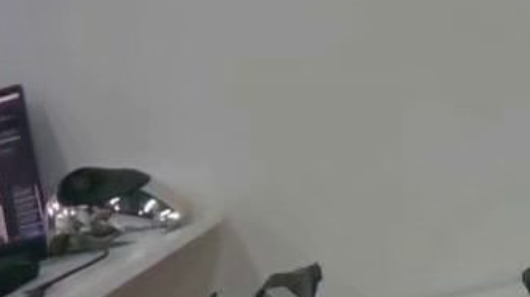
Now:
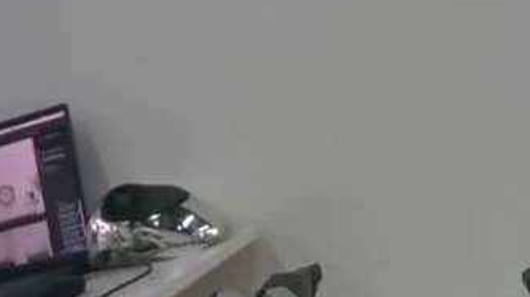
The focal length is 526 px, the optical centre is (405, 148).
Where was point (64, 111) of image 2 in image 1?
[18, 93]
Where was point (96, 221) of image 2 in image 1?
[53, 205]
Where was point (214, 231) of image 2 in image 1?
[175, 215]
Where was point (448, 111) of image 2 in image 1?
[413, 96]
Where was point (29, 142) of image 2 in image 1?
out of view
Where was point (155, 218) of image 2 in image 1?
[114, 202]
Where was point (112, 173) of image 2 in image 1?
[70, 157]
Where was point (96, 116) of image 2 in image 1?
[53, 98]
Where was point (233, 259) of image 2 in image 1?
[195, 244]
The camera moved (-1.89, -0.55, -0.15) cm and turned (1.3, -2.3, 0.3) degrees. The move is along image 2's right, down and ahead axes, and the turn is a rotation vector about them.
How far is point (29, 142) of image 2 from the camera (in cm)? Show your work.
Same point in image 1: out of view, so can't triangulate
Depth ≈ 77.8 cm
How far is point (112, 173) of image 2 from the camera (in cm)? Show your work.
Same point in image 1: (70, 157)
Lens distortion: small
With the camera's turn undone = (70, 157) rotated by (-1.3, 2.3, -0.3) degrees = (99, 170)
Parallax in x = 99 − 112 = -13 px
Pixels from centre = 99 − 405 = -306 px
Depth = (focal length × move right − pixels from centre × move ahead) ÷ parallax = (526 × (-1.89) − (-306) × (-0.15)) ÷ (-13) = (-994.14 − 45.9) ÷ (-13) = -1040.04 ÷ (-13) = 80.0 cm
